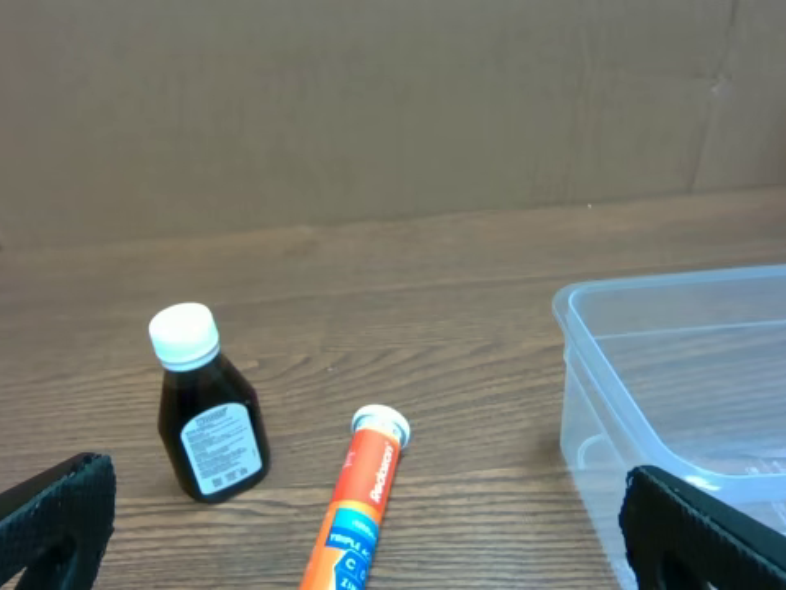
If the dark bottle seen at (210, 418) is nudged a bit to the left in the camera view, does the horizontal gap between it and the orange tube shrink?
No

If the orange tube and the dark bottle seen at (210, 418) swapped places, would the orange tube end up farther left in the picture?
Yes

